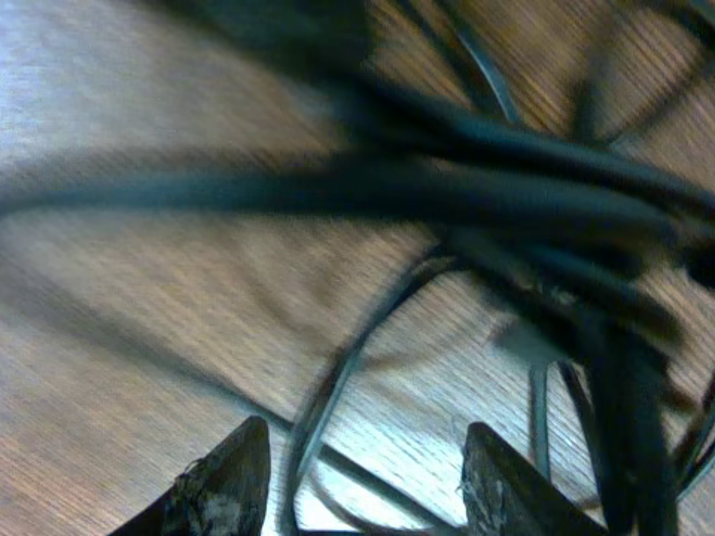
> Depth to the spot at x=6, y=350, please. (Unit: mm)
About 145 millimetres from the camera.
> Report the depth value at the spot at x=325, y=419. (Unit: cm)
The camera is 14.3 centimetres from the spot at x=325, y=419.
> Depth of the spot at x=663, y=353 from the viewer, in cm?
13.1 centimetres from the camera.
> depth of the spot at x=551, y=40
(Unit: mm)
Depth: 116 millimetres.
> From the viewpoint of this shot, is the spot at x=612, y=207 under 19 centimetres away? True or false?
true
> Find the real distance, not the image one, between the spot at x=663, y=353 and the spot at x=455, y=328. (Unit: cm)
Estimated: 5.9 centimetres.
